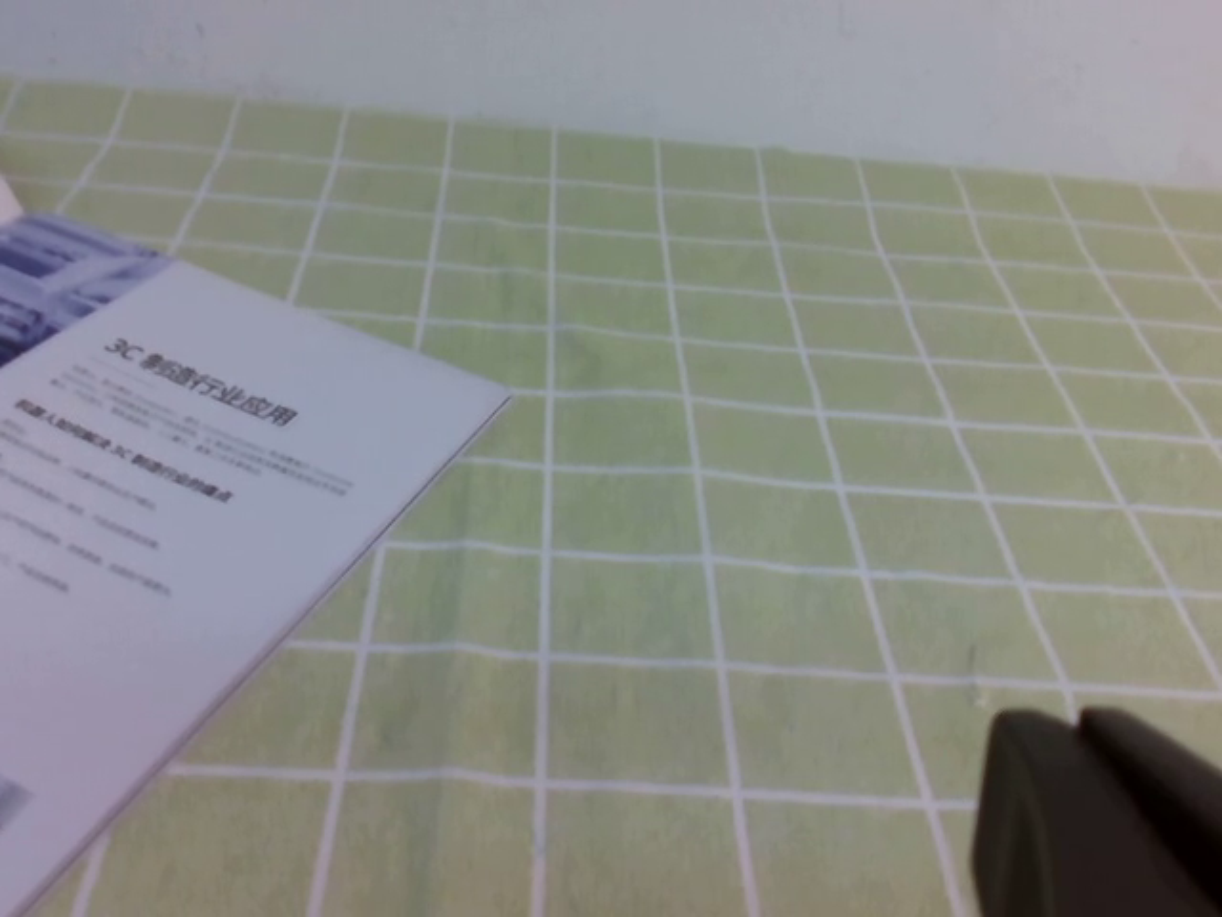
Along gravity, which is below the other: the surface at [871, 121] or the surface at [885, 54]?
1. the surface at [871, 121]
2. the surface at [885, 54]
1. the surface at [871, 121]
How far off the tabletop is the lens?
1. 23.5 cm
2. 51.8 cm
1. 23.5 cm
